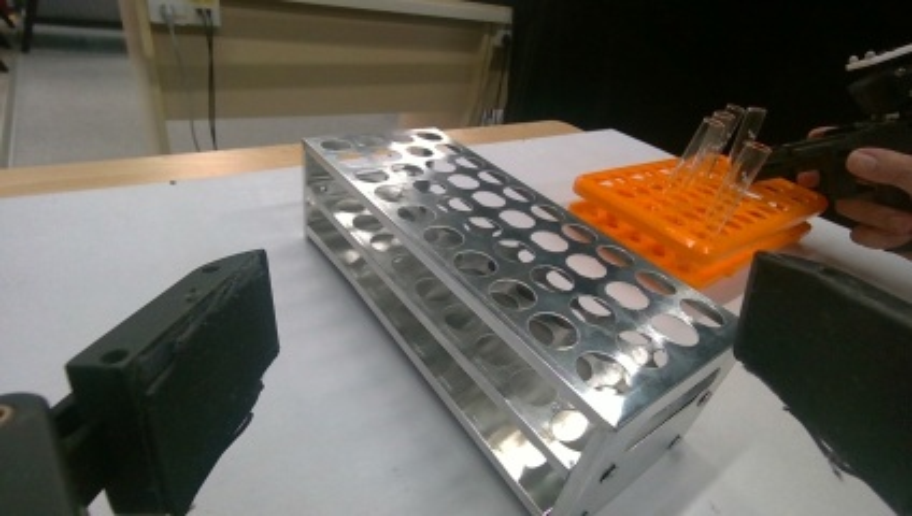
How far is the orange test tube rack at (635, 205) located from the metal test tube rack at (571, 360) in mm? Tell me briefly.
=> approx 232 mm
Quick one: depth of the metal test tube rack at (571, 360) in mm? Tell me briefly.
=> Maybe 160 mm.
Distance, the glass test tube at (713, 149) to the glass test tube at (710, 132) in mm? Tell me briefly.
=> approx 17 mm
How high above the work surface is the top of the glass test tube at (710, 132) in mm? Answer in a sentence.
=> It reaches 115 mm.
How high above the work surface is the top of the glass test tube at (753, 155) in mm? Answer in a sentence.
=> It reaches 114 mm.
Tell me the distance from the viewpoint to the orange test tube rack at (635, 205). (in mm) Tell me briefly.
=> Estimated at 356 mm.
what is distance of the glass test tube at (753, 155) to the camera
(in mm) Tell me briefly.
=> 292 mm or so.
